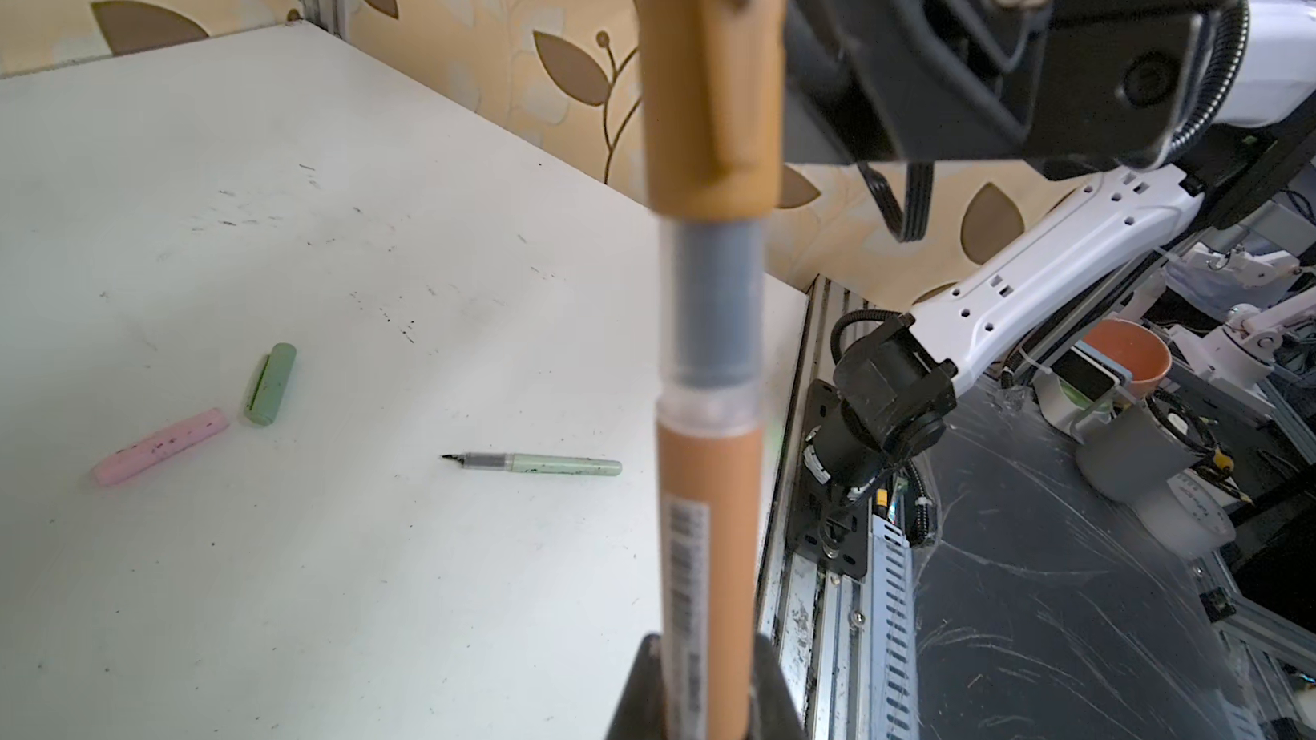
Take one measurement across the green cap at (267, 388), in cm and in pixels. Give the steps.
True span ≈ 5.8 cm
Edges: (255, 425), (282, 342)
Apparent span = √((282 - 255)² + (425 - 342)²) = 87 px
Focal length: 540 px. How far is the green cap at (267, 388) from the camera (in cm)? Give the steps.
Depth = focal length · true span / apparent span = 540 · 5.8 / 87 = 36.0 cm
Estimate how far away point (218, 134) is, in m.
0.482
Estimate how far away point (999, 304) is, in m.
0.384
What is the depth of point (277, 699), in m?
0.259
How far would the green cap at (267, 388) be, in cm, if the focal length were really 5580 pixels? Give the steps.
Depth = focal length · true span / apparent span = 5580 · 5.8 / 87 = 372.0 cm
